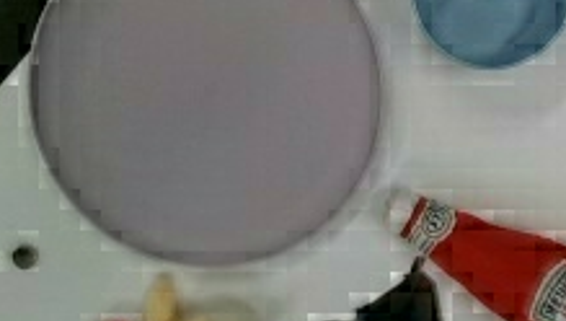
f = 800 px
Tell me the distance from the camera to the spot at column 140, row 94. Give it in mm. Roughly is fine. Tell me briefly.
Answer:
Estimated at 565 mm.
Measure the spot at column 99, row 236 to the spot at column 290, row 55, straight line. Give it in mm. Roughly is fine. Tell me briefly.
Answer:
About 193 mm apart.
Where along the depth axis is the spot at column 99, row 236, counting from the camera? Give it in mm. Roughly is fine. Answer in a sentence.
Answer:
The depth is 602 mm.
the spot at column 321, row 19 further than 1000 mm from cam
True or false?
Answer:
false
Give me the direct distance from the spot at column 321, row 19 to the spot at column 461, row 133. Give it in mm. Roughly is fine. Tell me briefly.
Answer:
~130 mm
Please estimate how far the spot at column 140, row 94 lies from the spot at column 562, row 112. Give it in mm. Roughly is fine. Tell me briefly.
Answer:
Estimated: 302 mm.
